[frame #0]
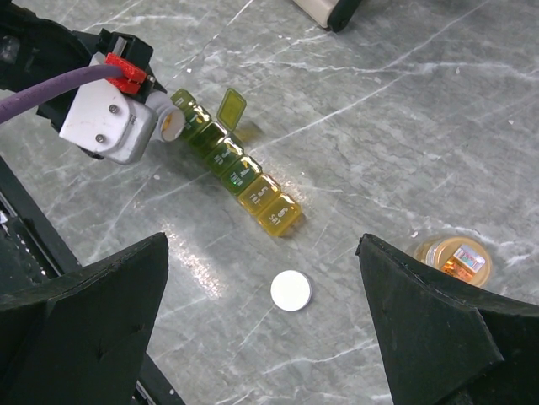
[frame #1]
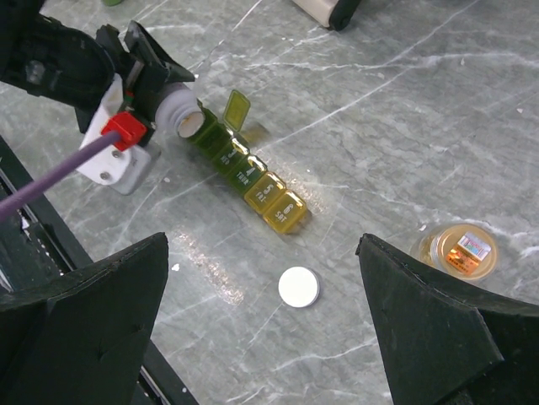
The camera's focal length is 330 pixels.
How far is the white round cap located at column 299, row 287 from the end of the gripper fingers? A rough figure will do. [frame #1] About 19 centimetres straight-line.
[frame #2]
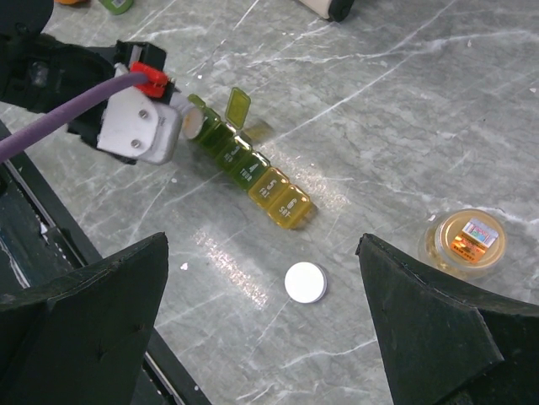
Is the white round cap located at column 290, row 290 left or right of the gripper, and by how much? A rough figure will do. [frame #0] I'd say 2 centimetres right.
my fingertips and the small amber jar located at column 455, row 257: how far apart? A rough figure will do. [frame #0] Something like 15 centimetres.
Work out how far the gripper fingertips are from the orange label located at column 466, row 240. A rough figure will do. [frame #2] My estimate: 14 centimetres.
